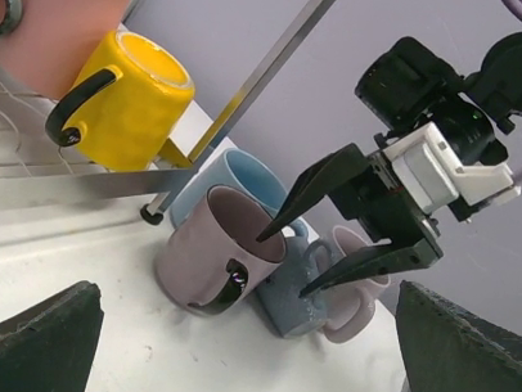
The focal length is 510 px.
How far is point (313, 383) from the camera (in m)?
0.49
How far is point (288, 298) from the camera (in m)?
0.49
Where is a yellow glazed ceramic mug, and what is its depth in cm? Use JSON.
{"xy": [130, 94], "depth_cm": 37.6}
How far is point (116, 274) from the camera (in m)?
0.41
